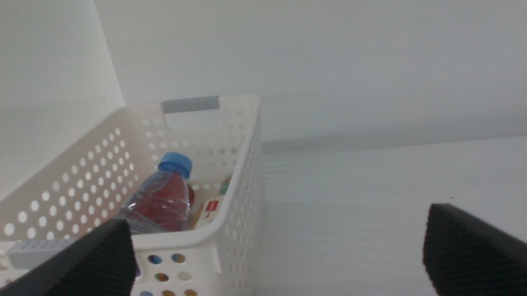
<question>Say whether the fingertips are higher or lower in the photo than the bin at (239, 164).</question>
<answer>lower</answer>
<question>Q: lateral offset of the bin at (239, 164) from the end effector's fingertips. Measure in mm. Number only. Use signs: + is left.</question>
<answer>22</answer>
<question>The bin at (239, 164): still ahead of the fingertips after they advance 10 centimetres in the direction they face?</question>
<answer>yes</answer>
